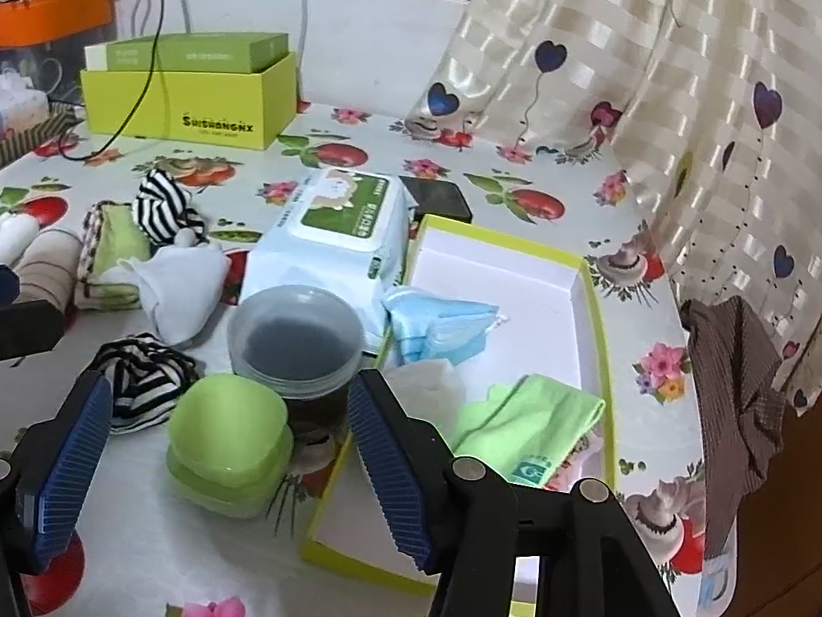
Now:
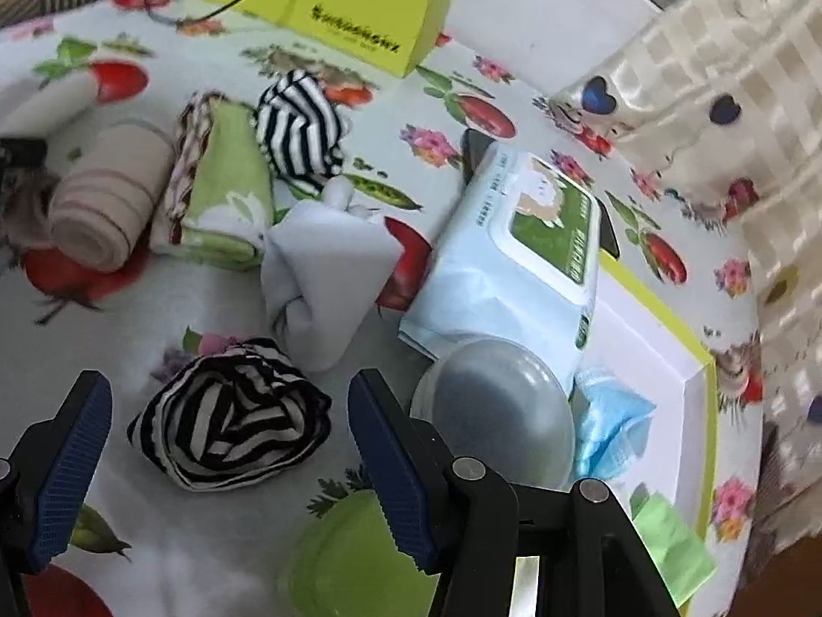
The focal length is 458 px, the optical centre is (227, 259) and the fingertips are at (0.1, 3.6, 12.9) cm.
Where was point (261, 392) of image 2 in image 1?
[144, 361]
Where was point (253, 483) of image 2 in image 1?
[156, 422]
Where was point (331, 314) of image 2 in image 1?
[177, 305]
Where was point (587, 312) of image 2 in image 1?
[379, 254]
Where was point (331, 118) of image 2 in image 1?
[175, 193]
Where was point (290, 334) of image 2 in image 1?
[160, 327]
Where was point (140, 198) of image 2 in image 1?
[62, 274]
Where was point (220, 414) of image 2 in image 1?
[118, 379]
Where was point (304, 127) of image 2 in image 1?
[160, 205]
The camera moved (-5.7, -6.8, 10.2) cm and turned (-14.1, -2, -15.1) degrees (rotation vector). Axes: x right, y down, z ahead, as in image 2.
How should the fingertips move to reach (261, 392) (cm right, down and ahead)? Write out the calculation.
Same point in image 1: (144, 361)
Lens distortion: small
Without the rotation = (144, 361) rotated by (14.1, 2, 15.1) degrees = (153, 225)
Disparity in y = 225 - 392 = -167 px
Pixels from centre = 225 - 259 = -34 px
Depth = (focal length × move down - pixels from centre × move ahead) / disparity = (458 × (-6.8) - (-34) × 10.2) / (-167) = (-3114.4 - (-346.8)) / (-167) = -2767.6 / (-167) = 16.6 cm
Right of the camera ≈ 1.3 cm
Down from the camera ≈ 5.0 cm
From the fingertips = (right, down, depth) - fingertips = (1.3, 5.0, 16.6) - (0.1, 3.6, 12.9) = (1.2, 1.4, 3.7) cm
Between the fingers? no
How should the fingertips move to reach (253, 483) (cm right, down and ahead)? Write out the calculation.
Same point in image 1: (156, 422)
Lens distortion: large, but it mostly cancels out here
Without the rotation = (156, 422) rotated by (14.1, 2, 15.1) degrees = (152, 283)
Disparity in y = 283 - 483 = -200 px
Pixels from centre = 283 - 259 = 24 px
Depth = (focal length × move down - pixels from centre × move ahead) / disparity = (458 × (-6.8) - 24 × 10.2) / (-200) = (-3114.4 - 244.8) / (-200) = -3359.2 / (-200) = 16.8 cm
Right of the camera ≈ 1.1 cm
Down from the camera ≈ 9.0 cm
From the fingertips = (right, down, depth) - fingertips = (1.1, 9.0, 16.8) - (0.1, 3.6, 12.9) = (1.0, 5.4, 3.9) cm
Between the fingers? no
